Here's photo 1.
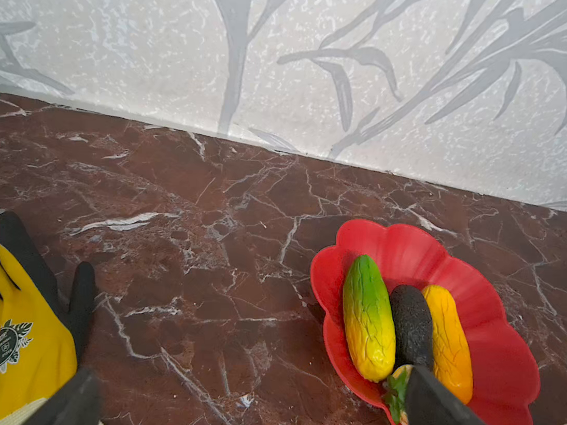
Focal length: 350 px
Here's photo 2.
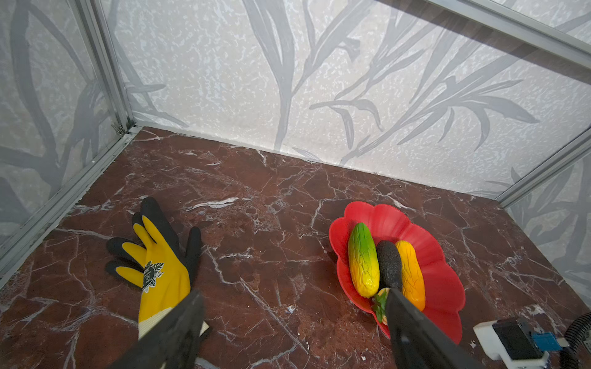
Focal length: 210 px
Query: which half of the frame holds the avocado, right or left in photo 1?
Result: right
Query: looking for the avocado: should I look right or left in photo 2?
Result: right
